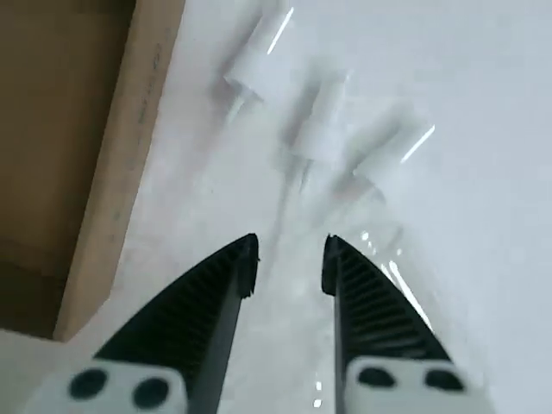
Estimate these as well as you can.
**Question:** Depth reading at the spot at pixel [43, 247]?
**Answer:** 0.19 meters.

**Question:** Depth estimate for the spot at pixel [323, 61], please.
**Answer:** Depth: 0.19 meters.

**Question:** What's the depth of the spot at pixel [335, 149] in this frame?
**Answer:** The camera is 0.20 meters from the spot at pixel [335, 149].

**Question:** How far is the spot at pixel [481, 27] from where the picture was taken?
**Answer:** Roughly 0.20 meters from the viewpoint.

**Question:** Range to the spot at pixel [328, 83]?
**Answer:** 0.19 meters or so.

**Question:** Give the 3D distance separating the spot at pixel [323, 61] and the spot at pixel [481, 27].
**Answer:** That's roughly 0.08 meters.

